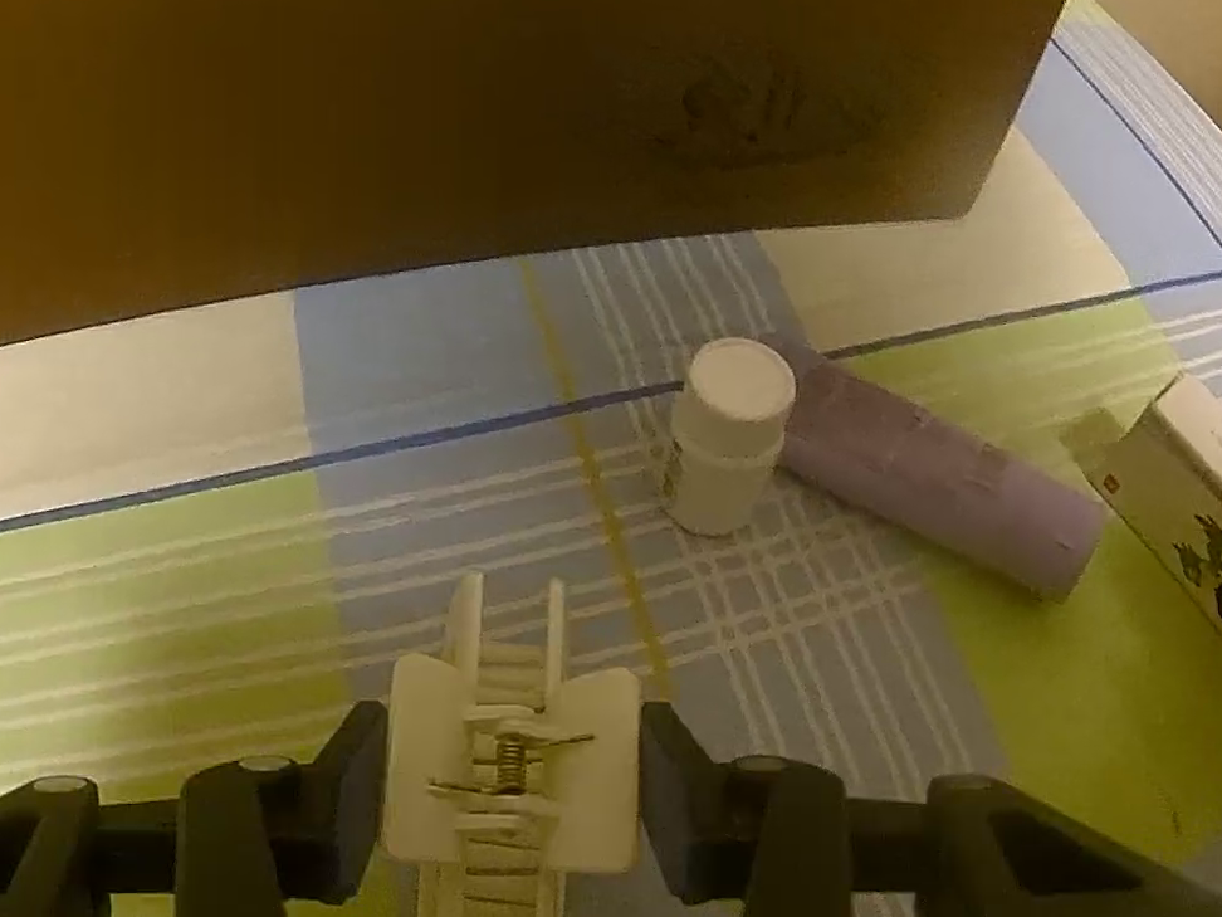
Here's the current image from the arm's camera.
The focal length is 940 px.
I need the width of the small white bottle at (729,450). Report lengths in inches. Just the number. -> 1.0
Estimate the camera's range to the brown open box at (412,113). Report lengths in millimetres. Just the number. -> 224
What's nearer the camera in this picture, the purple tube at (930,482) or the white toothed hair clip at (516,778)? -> white toothed hair clip
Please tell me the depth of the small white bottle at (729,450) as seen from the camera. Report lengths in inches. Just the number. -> 8.2
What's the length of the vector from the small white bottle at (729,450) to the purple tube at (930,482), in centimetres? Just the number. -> 5.8
